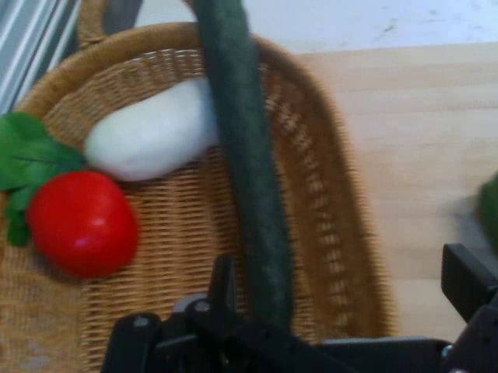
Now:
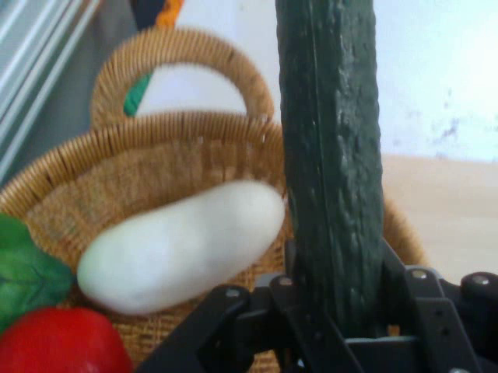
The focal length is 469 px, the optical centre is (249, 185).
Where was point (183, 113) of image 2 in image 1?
[150, 27]
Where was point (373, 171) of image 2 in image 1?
[227, 1]
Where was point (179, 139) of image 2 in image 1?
[150, 51]
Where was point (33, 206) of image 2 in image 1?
[48, 111]
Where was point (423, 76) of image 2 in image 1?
out of view
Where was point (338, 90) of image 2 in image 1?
out of view
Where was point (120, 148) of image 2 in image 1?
[104, 61]
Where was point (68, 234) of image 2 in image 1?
[77, 133]
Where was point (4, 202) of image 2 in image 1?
[24, 107]
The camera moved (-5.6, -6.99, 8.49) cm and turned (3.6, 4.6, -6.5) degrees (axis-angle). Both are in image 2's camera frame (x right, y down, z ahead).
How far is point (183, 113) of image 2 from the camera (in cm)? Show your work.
Match in image 1: (150, 27)
Lens distortion: small
Without the rotation = (150, 27) rotated by (-3.6, -4.6, 6.5) degrees = (129, 44)
Shift in y = 44 − 113 = -69 px
Pixels from centre = 44 − 185 = -141 px
Depth = (focal length × move down − pixels from centre × move ahead) / shift = (469 × (-6.99) − (-141) × 8.49) / (-69) = (-3278.31 − (-1197.09)) / (-69) = -2081.22 / (-69) = 30.2 cm
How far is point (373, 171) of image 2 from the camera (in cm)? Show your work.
Match in image 1: (227, 1)
Lens distortion: small
Without the rotation = (227, 1) rotated by (-3.6, -4.6, 6.5) degrees = (209, 30)
Shift in x = 209 − 373 = -164 px
Pixels from centre = 209 − 249 = -40 px
Depth = (focal length × move right − pixels from centre × move ahead) / shift = (469 × (-5.6) − (-40) × 8.49) / (-164) = (-2626.4 − (-339.6)) / (-164) = -2286.8 / (-164) = 13.9 cm
